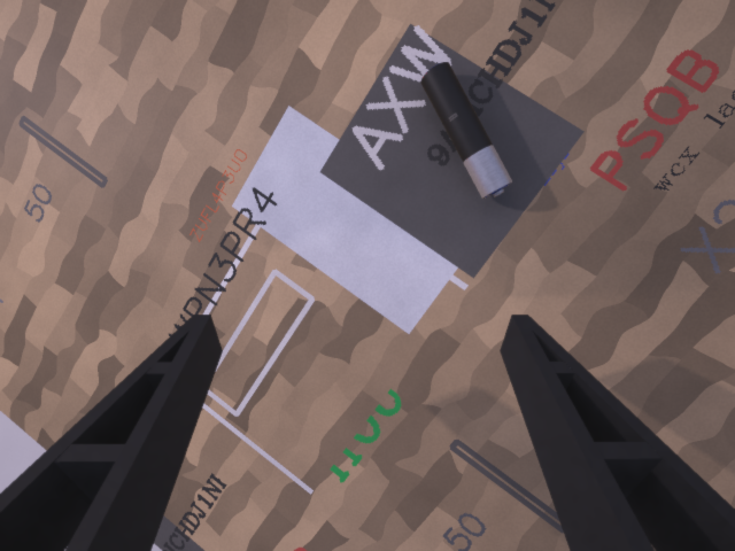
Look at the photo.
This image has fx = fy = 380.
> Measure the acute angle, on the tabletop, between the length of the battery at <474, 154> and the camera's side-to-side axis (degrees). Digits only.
61
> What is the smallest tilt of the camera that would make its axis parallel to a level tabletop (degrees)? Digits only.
77
